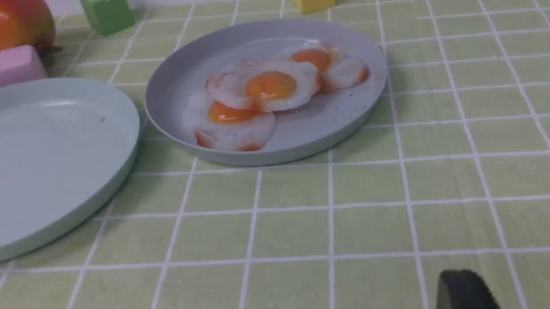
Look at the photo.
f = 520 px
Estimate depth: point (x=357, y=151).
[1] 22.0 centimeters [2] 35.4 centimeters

2

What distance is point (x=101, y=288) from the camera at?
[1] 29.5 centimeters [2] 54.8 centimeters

1

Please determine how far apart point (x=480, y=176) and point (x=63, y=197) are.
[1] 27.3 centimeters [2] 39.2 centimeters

1

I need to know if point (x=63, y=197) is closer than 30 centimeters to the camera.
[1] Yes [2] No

2

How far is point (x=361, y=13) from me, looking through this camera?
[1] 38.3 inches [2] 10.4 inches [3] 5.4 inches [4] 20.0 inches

4

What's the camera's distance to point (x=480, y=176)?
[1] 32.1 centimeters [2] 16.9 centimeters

1

